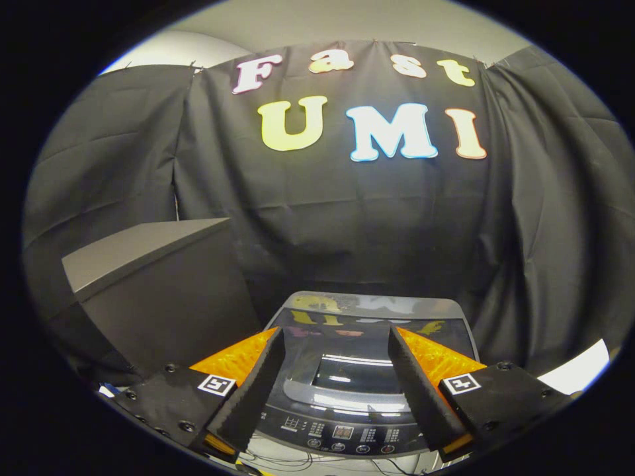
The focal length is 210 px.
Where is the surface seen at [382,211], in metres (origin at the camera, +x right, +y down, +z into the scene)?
(0.249, -0.117, 0.790)

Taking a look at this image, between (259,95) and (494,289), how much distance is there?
156.8 centimetres

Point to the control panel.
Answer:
(341, 432)

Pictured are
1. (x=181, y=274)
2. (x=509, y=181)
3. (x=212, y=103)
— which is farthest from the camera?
(x=212, y=103)

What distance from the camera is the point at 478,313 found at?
766 millimetres

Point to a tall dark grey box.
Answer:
[156,297]

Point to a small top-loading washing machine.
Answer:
(368, 305)

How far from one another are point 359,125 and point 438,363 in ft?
2.953

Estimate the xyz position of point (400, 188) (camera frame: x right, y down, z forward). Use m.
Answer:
(0.315, -0.220, 0.757)

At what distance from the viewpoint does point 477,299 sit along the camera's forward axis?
0.806 m

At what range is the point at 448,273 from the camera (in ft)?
2.615

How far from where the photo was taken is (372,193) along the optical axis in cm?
78.6

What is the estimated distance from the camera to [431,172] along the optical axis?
715mm

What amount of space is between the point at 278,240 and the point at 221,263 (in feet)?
1.811

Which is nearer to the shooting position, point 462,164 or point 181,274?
point 181,274

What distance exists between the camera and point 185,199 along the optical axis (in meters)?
0.887

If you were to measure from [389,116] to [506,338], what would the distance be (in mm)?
1189

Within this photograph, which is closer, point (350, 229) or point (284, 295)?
point (350, 229)

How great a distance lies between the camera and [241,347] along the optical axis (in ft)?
0.362

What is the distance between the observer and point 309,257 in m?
0.890
